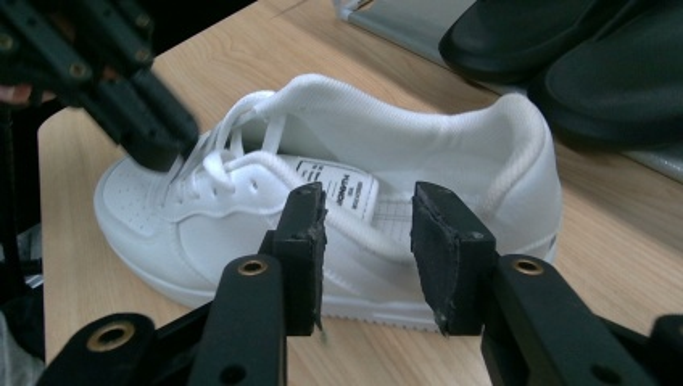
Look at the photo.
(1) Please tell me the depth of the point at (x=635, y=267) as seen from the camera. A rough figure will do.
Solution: Roughly 17 centimeters
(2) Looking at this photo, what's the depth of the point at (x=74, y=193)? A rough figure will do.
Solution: Roughly 32 centimeters
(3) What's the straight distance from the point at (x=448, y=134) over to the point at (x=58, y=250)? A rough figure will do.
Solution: Roughly 32 centimeters
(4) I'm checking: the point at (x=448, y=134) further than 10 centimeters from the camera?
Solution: Yes
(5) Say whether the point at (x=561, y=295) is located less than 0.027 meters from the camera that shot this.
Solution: No
